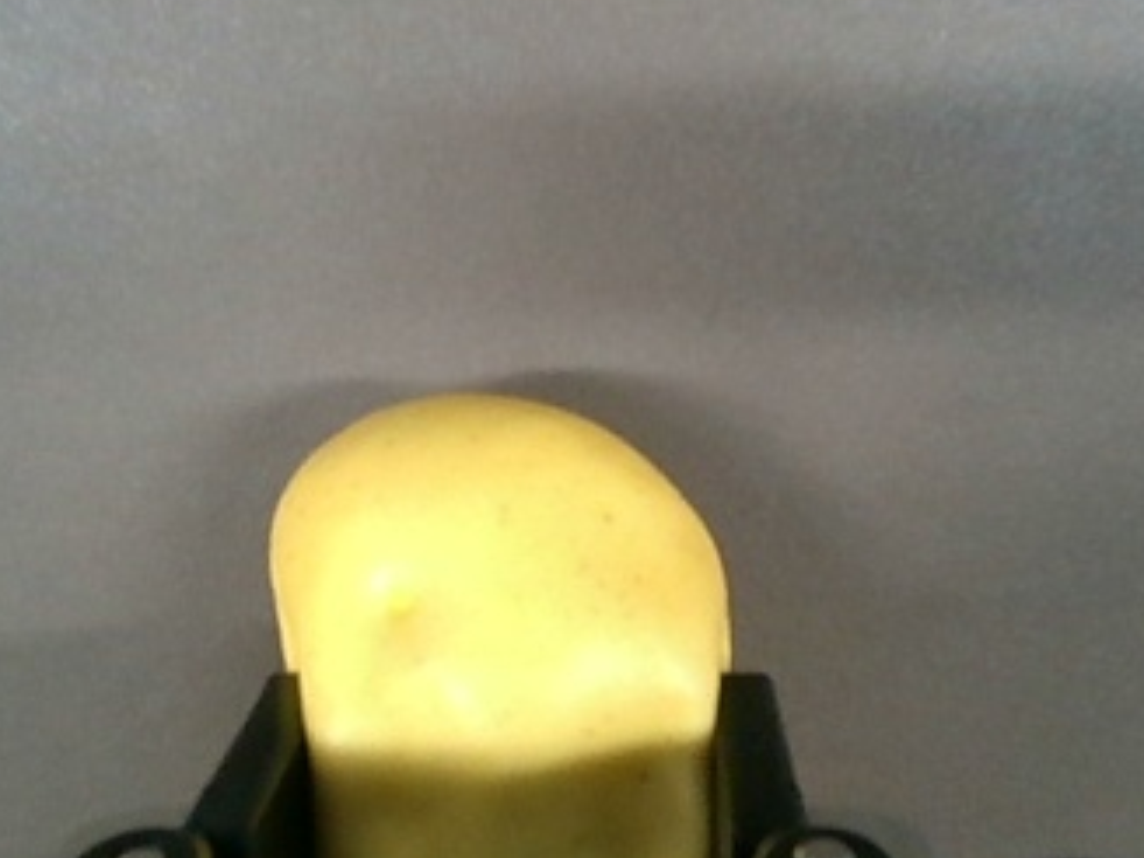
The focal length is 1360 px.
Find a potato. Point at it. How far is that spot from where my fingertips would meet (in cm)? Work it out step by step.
Where the fingertips would meet: pixel (520, 808), depth ≈ 16.4 cm
Potato: pixel (491, 751), depth ≈ 13.5 cm
Forward = object depth - fingertip depth = 13.5 - 16.4 = -2.9 cm
Right of the fingertips ≈ -0.1 cm
Down from the fingertips ≈ -1.7 cm
Total distance = sqrt(forward^2 + right^2 + down^2) = sqrt((-2.9)^2 + (-0.1)^2 + (-1.7)^2) = 3.4 cm
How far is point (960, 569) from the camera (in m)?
0.18
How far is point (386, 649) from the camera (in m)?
0.14
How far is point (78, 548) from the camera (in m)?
0.18
